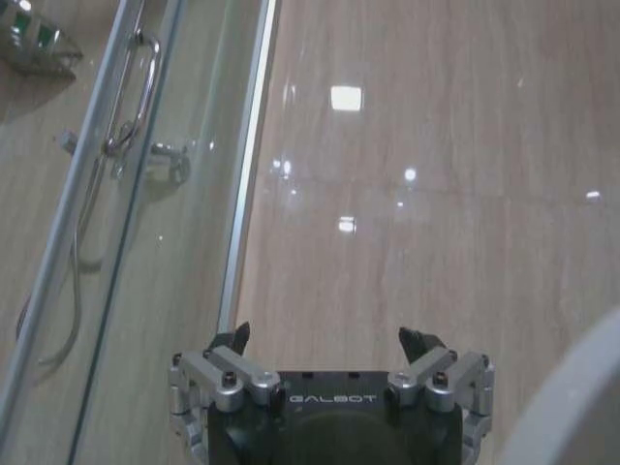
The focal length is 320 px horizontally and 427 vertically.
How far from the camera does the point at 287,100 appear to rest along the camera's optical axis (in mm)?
1007

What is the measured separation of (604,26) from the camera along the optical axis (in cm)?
92.3

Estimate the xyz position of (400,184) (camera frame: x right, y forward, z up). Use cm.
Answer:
(24.5, 89.5, 11.2)

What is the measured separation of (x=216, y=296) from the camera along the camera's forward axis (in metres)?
0.874

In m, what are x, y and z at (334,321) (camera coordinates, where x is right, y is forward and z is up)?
(0.055, 0.829, -0.164)

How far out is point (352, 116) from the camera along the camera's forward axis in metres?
0.965

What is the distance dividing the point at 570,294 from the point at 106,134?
3.296 feet

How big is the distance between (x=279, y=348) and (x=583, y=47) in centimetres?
108.6

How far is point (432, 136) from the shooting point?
0.917 meters

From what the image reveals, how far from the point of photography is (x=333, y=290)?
2.782 feet

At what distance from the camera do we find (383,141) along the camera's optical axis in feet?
3.058

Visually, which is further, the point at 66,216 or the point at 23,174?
the point at 23,174

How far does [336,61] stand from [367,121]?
19.6 centimetres

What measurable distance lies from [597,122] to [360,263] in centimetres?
70.9

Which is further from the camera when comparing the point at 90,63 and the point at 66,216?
the point at 90,63

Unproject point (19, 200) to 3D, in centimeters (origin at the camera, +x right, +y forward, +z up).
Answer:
(-83.6, 89.4, 8.0)

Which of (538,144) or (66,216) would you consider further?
(538,144)

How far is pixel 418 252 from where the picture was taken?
844 millimetres

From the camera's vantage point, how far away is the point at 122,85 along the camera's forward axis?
0.453 metres

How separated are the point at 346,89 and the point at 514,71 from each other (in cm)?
49.8

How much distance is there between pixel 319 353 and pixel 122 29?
645mm
